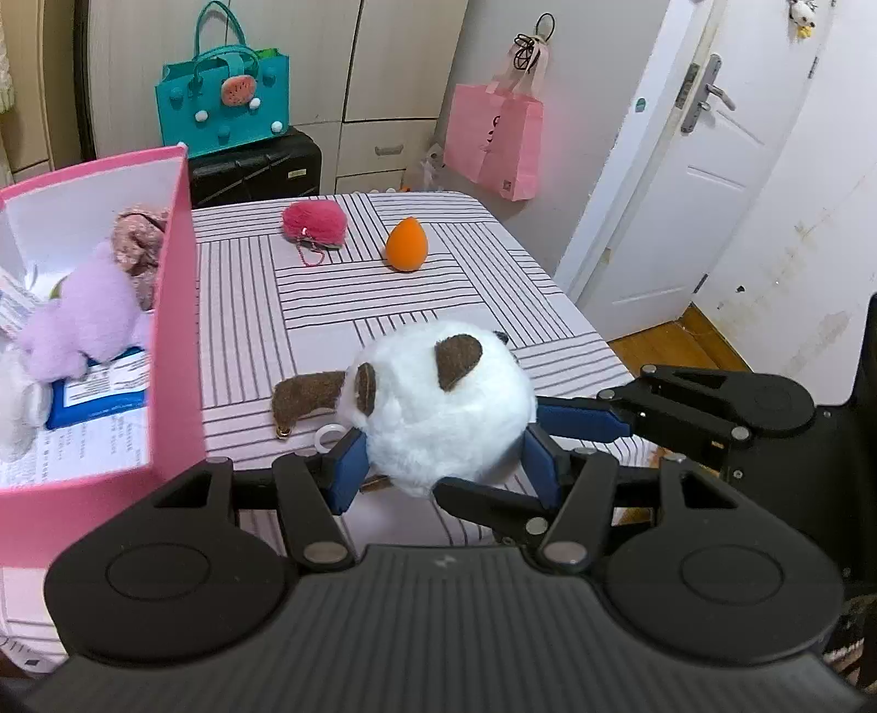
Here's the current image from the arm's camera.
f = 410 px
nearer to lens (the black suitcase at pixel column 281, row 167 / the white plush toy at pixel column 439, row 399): white plush toy
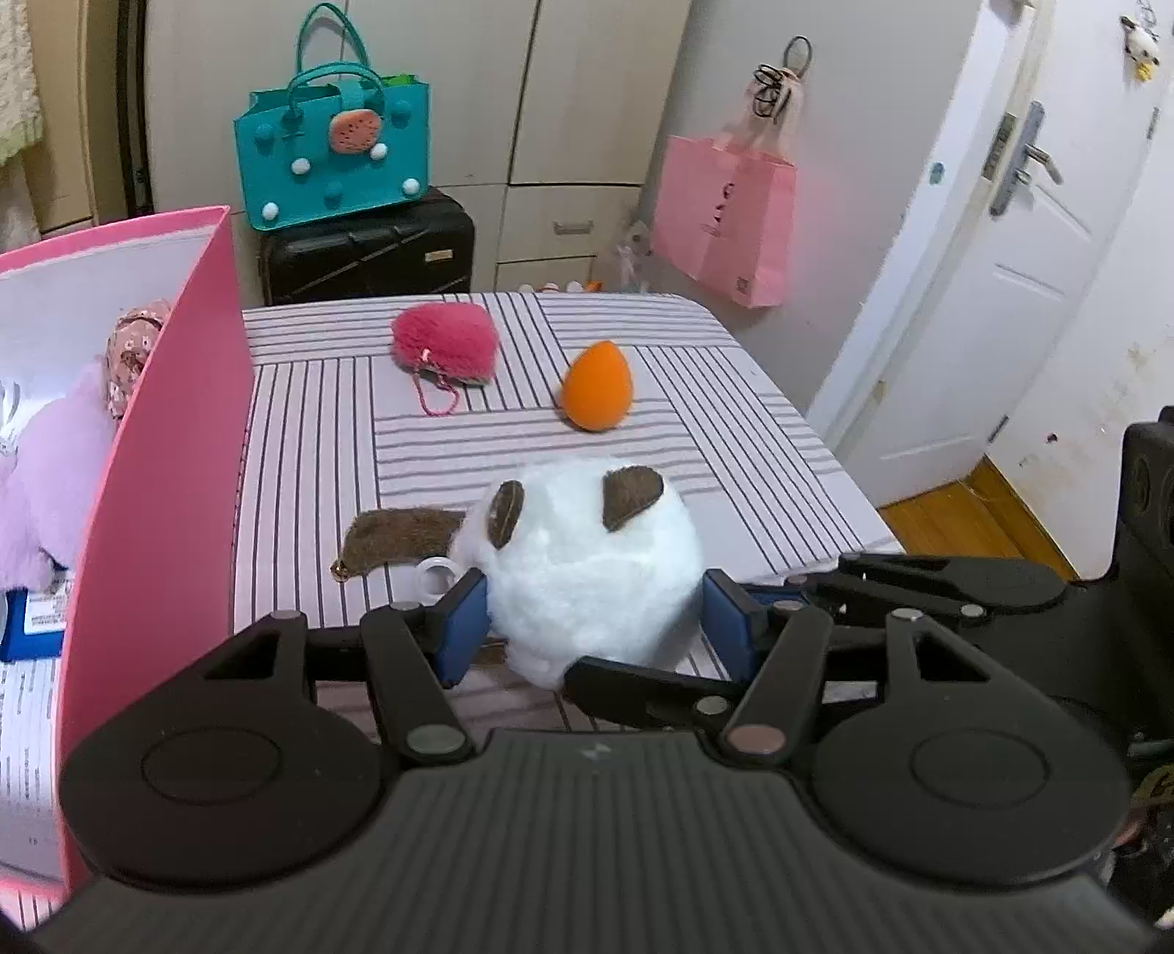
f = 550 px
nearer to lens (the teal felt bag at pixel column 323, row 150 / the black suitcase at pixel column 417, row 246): teal felt bag
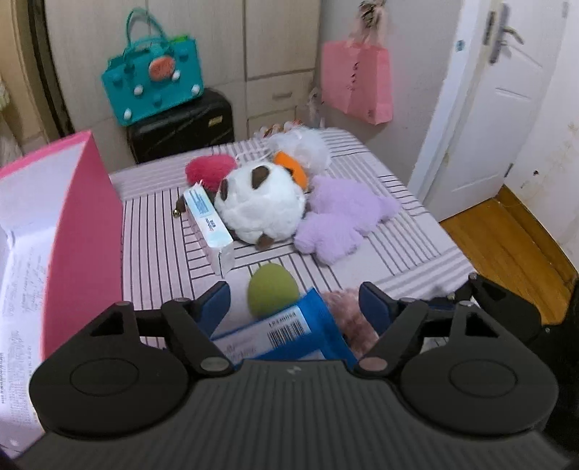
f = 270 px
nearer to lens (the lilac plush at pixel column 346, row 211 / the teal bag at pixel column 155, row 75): lilac plush
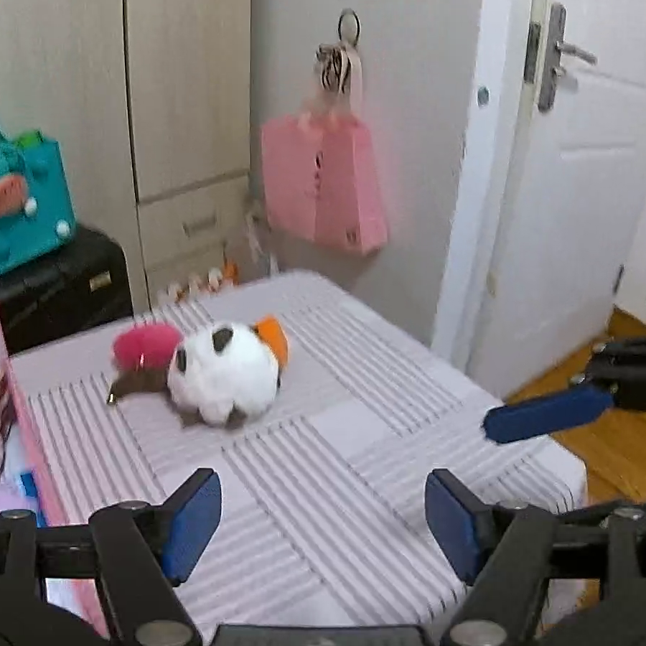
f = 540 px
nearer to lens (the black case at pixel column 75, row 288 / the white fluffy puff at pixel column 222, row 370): white fluffy puff
